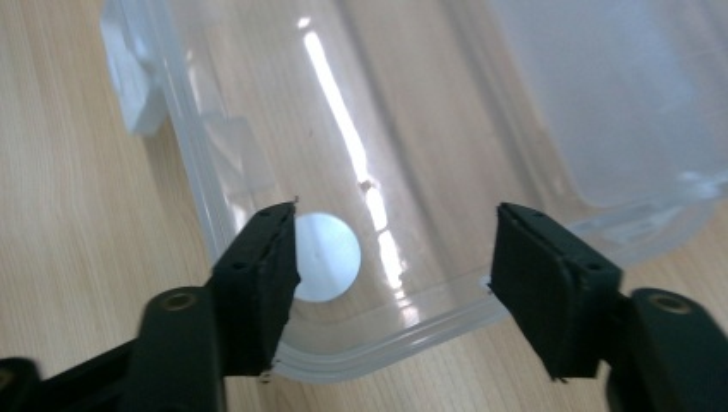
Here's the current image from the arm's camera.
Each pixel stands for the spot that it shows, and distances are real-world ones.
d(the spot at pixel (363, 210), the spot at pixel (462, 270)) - 2.8 in.
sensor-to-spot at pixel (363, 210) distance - 9.1 in.
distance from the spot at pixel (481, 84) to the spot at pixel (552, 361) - 8.7 in.
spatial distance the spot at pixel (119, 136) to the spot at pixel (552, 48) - 11.9 in.
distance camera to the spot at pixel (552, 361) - 3.0 in.
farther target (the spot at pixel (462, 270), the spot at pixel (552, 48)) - The spot at pixel (552, 48).
